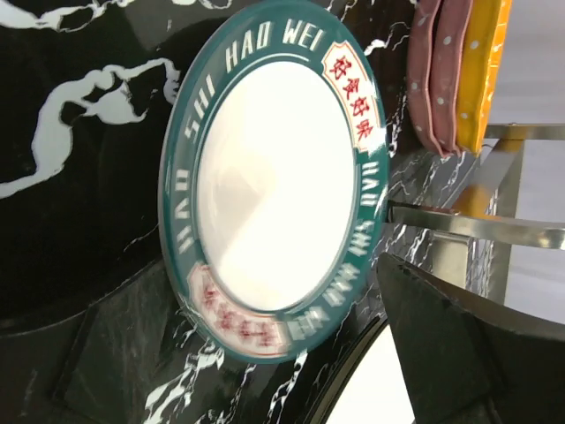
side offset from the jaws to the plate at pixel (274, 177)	4 mm to the left
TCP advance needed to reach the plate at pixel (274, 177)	66 mm
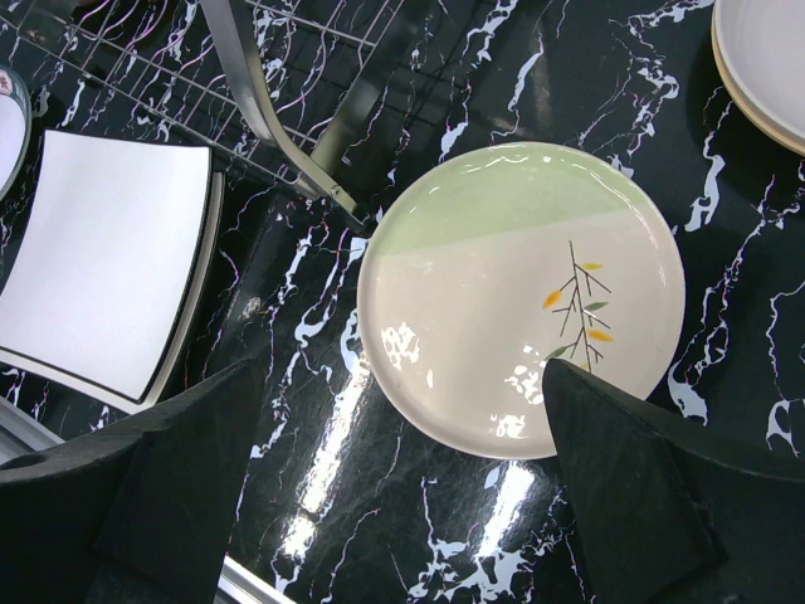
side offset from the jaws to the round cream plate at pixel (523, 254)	80 mm to the right
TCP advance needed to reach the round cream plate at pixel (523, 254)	158 mm
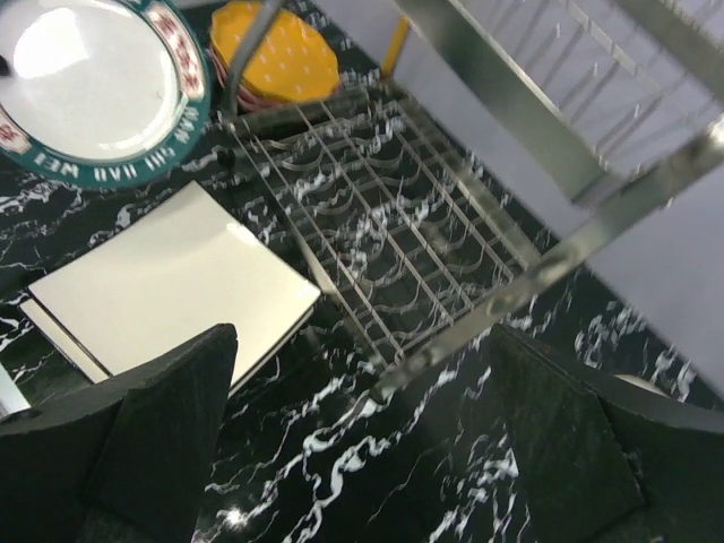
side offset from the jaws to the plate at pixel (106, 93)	243 mm to the left
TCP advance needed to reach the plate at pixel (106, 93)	320 mm
